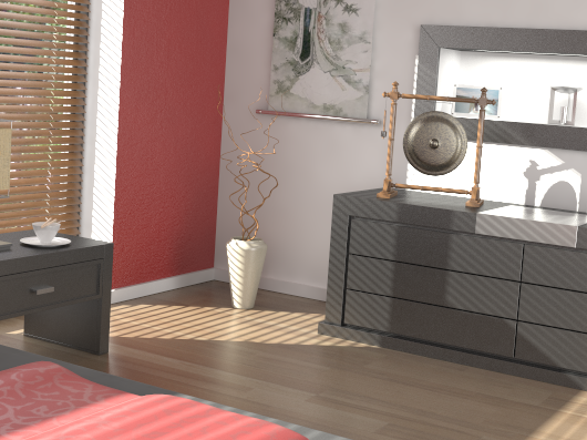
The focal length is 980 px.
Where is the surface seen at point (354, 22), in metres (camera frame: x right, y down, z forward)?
(0.29, -0.94, 4.65)

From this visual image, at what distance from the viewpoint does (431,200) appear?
13.8 ft

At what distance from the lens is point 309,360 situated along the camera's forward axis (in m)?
3.84

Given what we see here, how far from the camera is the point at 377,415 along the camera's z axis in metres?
3.26

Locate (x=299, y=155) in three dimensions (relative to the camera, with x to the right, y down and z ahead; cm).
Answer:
(3, -32, 490)

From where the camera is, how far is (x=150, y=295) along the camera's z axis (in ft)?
15.7

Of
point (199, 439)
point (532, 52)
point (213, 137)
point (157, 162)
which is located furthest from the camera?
point (213, 137)

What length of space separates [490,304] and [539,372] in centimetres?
32

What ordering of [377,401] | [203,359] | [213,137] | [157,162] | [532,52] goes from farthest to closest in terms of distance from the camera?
1. [213,137]
2. [157,162]
3. [532,52]
4. [203,359]
5. [377,401]

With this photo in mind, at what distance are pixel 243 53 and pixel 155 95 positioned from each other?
0.60m

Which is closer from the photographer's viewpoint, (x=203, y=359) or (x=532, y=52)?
(x=203, y=359)

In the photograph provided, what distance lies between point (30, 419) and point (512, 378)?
2.18 meters

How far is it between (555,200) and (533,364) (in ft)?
2.65

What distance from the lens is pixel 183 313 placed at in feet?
14.7

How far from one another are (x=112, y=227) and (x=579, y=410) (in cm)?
222

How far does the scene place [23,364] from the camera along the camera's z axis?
2.56 m

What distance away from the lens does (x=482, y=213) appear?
383 centimetres

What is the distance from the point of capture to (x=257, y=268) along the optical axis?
457 cm

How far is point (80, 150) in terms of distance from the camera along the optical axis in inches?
178

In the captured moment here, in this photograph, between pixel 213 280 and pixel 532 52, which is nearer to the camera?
pixel 532 52

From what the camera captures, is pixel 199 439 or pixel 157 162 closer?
pixel 199 439

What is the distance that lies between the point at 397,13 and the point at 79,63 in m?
1.48

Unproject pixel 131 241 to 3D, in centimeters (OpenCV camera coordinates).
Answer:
(-76, 10, 464)
